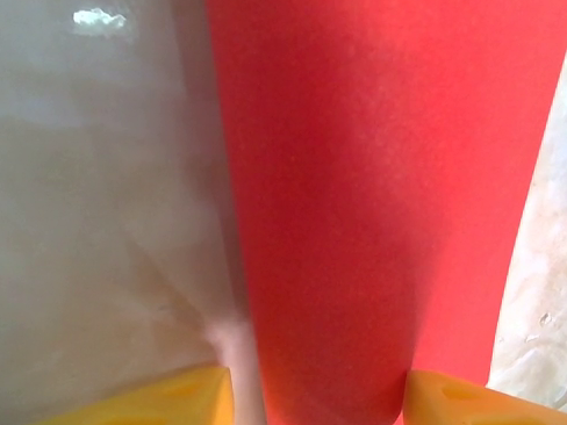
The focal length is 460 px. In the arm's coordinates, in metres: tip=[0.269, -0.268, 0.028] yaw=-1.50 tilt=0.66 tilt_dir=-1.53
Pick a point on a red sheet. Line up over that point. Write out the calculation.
Red sheet: at (388, 69)
Going straight down, the gripper lands at: (319, 390)
Error right in the image ≈ 0.016 m
Error up in the image ≈ 0.061 m
Image right, in the arm's axes = (cos(yaw), sin(yaw)) = (cos(-1.50), sin(-1.50)) = (0.071, -0.997)
Image up, in the arm's axes = (-sin(yaw), cos(yaw)) = (0.997, 0.071)
Move = error right × image right + error up × image up = 0.016 × (0.071, -0.997) + 0.061 × (0.997, 0.071) = (0.062, -0.012) m
New position = tip + move = (0.269, -0.268) + (0.062, -0.012) = (0.331, -0.280) m
Length of the move = √(0.062² + (-0.012)²) = 0.063 m
Lined up already (within 0.02 m)? 0.063 ≥ 0.02, so no
